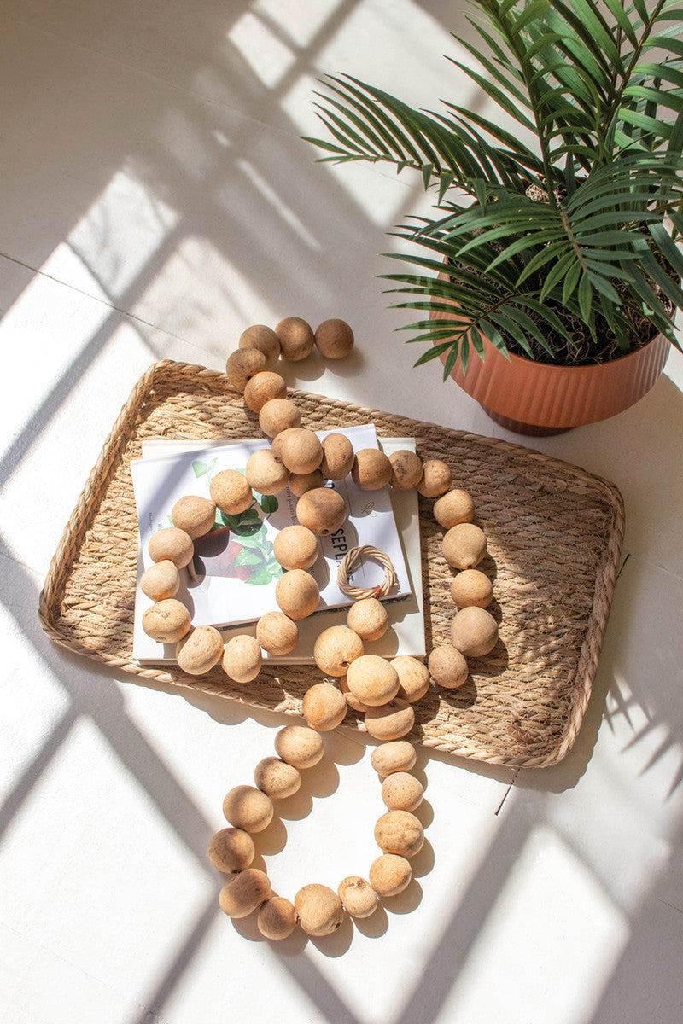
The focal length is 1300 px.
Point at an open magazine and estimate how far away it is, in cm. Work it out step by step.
Position in the image: (252, 538)
Edges: (142, 532), (401, 549)
Size in the image = sqrt((401 - 142)^2 + (549 - 532)^2) = 260 px
Physical size: about 25.1 cm
Depth = focal length * physical size / size in the image = 1300 * 25.1 / 260 = 125.5 cm
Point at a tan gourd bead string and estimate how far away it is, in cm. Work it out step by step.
Position in the image: (328, 696)
Edges: (323, 932), (328, 322)
Size in the image = sqrt((328 - 323)^2 + (932 - 322)^2) = 610 px
Physical size: about 54.7 cm
Depth = focal length * physical size / size in the image = 1300 * 54.7 / 610 = 116.6 cm
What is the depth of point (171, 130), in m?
1.487
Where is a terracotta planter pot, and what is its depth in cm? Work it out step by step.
Position in the image: (557, 387)
Edges: (463, 389), (657, 377)
Size in the image = sqrt((657 - 463)^2 + (389 - 377)^2) = 194 px
Physical size: about 17.5 cm
Depth = focal length * physical size / size in the image = 1300 * 17.5 / 194 = 117.3 cm
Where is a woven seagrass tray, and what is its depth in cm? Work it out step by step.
Position in the image: (519, 562)
Edges: (77, 509), (605, 615)
Size in the image = sqrt((605 - 77)^2 + (615 - 509)^2) = 539 px
Physical size: about 52.1 cm
Depth = focal length * physical size / size in the image = 1300 * 52.1 / 539 = 125.7 cm
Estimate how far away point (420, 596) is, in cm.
123.8
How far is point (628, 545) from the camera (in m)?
1.282
